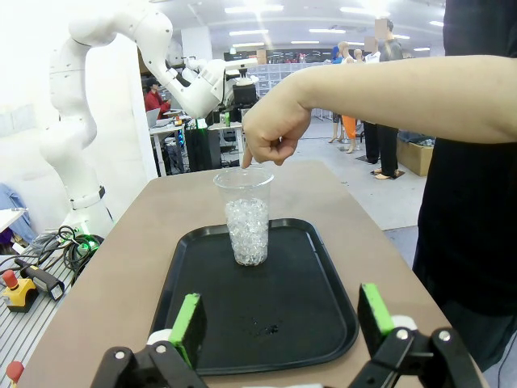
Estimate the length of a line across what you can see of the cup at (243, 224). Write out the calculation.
Actual size ≈ 15.1 cm
Edges: (243, 168), (243, 264)
Apparent size = 264 − 168 = 96 px
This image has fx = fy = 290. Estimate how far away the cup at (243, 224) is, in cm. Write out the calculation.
Distance from the camera = focal length × actual size / apparent size = 290 × 15.1 / 96 = 45.6 cm
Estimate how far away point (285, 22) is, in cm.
504.9
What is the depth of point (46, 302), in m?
0.58
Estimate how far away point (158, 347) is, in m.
0.09
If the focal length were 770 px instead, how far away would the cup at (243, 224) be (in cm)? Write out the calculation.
Distance from the camera = focal length × actual size / apparent size = 770 × 15.1 / 96 = 121.1 cm
